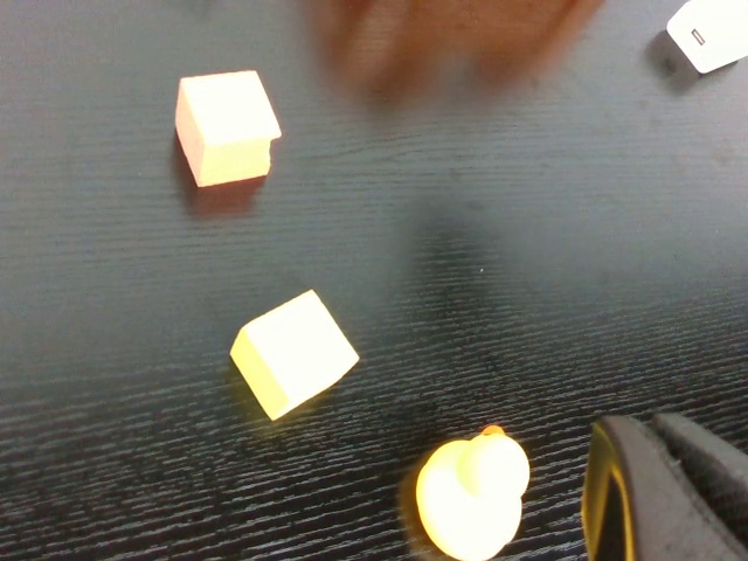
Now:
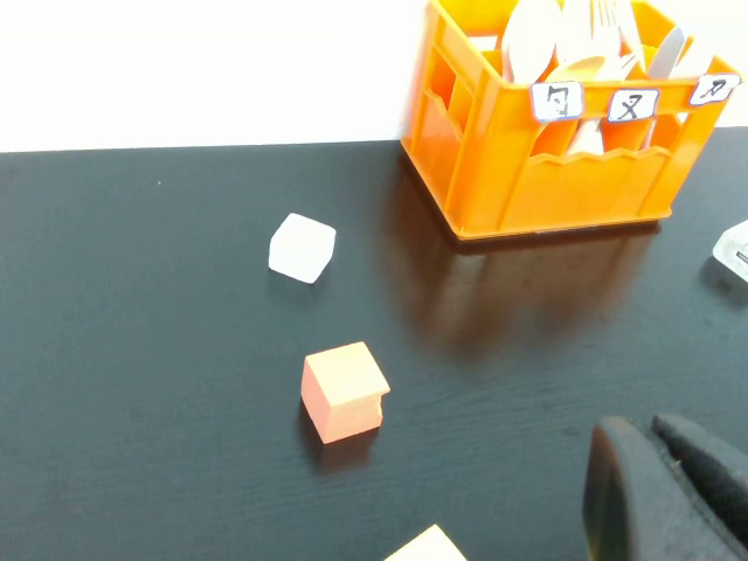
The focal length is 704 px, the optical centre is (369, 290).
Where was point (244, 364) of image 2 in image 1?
[108, 75]
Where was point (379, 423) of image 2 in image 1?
[266, 171]
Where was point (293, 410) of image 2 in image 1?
[167, 141]
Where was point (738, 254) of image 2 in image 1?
[693, 32]
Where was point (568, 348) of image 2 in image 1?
[491, 113]
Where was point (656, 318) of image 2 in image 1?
[591, 91]
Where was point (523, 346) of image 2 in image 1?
[443, 103]
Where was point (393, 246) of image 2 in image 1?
out of view
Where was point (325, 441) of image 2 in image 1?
[200, 183]
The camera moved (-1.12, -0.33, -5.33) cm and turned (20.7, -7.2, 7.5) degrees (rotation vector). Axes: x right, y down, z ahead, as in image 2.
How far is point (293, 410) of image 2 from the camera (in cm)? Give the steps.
In image 1: (167, 141)
Lens distortion: small
With the camera's turn undone = (167, 141) rotated by (-20.7, 7.2, -7.5) degrees = (261, 420)
Disparity in x = 261 - 293 = -32 px
Pixels from centre = 261 - 369 = -108 px
Depth = (focal length · move right - pixels from centre · move ahead) / disparity = (704 · (-1.12) - (-108) · (-5.33)) / (-32) = (-788.48 - 575.64) / (-32) = -1364.12 / (-32) = 42.6 cm
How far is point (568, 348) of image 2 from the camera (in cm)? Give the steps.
In image 1: (491, 113)
Lens distortion: small
With the camera's turn undone = (491, 113) rotated by (-20.7, 7.2, -7.5) degrees = (573, 349)
Disparity in x = 573 - 568 = 5 px, too small to triangulate
Estimated depth ≈ 49.7 cm
